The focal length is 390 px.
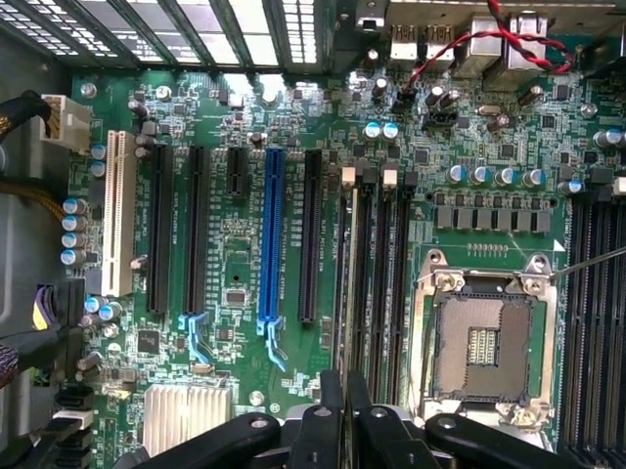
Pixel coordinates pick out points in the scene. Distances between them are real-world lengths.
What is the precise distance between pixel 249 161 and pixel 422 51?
107mm

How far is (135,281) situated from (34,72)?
0.119m

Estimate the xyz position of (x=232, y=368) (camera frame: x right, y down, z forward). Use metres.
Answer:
(-0.044, 0.072, 0.212)

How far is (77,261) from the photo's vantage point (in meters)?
0.206

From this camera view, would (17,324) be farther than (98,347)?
No

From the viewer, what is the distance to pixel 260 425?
9.9cm

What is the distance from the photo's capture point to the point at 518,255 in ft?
0.677

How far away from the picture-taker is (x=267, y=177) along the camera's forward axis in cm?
20.1

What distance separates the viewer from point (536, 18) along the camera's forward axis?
17.4 centimetres

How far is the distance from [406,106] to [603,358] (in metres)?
0.172

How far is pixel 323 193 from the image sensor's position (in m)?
0.209

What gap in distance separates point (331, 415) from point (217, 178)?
0.472ft

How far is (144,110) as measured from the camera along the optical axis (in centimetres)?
20.6

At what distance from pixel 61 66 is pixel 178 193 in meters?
0.094

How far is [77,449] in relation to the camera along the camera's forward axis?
20.7cm

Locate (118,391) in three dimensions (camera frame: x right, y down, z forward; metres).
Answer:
(-0.108, 0.085, 0.213)

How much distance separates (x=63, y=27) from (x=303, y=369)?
0.202 m

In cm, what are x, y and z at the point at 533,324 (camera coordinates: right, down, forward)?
(12.0, 4.6, 20.6)

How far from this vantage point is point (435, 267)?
0.208 metres
